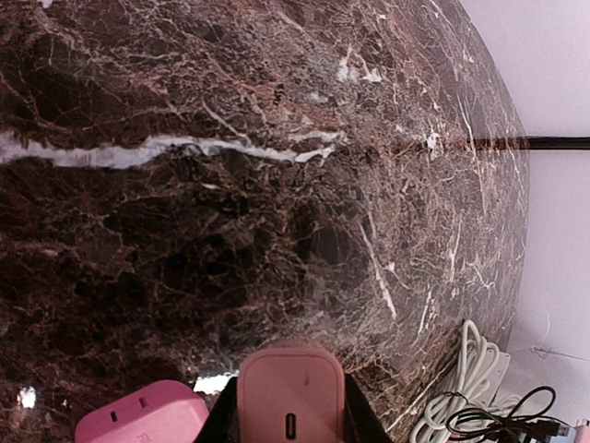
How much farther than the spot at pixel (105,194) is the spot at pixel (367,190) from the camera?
~3.4 inches
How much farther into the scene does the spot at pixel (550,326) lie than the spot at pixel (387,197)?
~17.8 inches
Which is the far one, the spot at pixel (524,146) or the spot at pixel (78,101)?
The spot at pixel (524,146)
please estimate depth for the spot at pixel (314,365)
~3.0 inches
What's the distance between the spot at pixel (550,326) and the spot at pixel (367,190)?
~35.4 inches
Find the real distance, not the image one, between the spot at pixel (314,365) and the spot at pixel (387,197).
~5.5 inches
